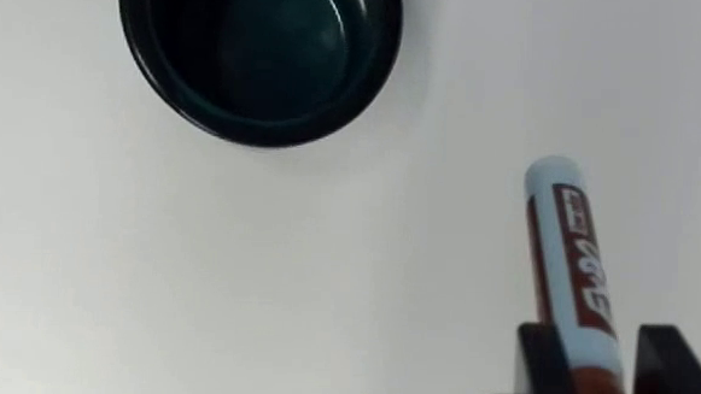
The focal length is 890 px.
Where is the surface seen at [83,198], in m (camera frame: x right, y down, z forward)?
(-0.123, 0.002, 0.426)

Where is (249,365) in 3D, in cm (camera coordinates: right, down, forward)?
(-4.9, 8.2, 43.1)

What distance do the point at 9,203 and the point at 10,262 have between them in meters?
0.027

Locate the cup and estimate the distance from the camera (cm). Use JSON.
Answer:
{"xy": [284, 40], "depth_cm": 41.7}

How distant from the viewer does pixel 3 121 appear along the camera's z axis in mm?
424

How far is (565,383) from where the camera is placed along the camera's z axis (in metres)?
0.137

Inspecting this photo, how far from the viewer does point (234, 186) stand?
432 millimetres

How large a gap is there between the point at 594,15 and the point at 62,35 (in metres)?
0.256

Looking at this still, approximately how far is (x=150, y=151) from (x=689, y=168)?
0.272 m

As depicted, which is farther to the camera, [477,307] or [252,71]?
[477,307]

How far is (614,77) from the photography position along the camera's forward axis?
1.483ft

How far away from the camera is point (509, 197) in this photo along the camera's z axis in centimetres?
44.5

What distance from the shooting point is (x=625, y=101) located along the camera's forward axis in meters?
0.452

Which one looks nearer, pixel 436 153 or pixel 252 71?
pixel 252 71

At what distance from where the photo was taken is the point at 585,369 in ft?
0.532

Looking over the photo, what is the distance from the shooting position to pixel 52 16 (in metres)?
0.427

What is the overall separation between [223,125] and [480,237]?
6.50 inches

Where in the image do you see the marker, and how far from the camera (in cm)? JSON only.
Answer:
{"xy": [573, 264], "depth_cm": 19.0}

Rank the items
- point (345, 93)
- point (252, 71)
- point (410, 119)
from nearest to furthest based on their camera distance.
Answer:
1. point (345, 93)
2. point (252, 71)
3. point (410, 119)
